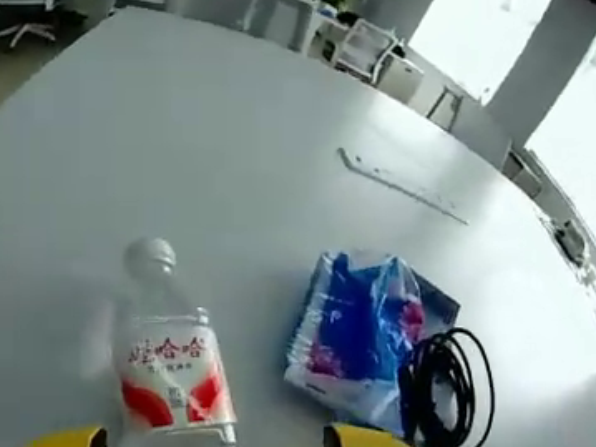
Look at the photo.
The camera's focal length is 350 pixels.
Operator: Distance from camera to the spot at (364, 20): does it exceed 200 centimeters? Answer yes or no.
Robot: yes
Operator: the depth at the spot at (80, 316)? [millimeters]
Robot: 174 millimeters
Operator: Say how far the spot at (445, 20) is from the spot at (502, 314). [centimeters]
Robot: 442.5 centimeters
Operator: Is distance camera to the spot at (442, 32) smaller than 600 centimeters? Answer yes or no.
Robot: yes
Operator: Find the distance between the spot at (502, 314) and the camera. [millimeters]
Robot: 457 millimeters
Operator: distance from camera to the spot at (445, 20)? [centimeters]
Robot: 358.2 centimeters
